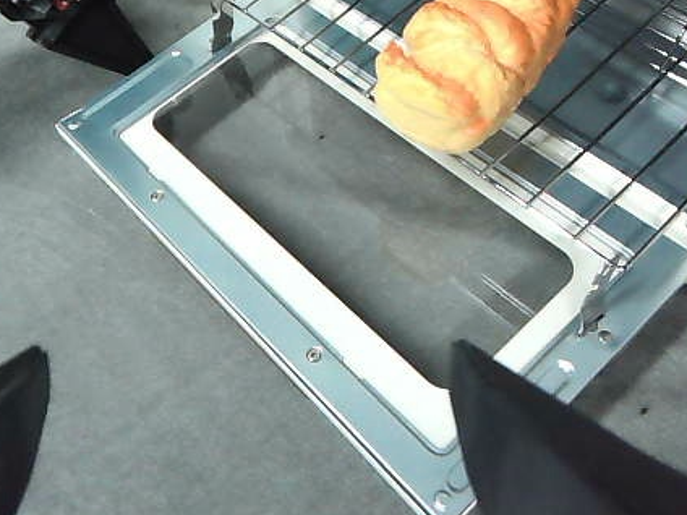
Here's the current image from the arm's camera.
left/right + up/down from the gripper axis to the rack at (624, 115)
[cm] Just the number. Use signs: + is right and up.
19.7, -3.0
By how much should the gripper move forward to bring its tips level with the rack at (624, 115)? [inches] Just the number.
10.6
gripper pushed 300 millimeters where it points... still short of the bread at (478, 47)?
No.
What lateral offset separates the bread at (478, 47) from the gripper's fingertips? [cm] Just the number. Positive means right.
9.3
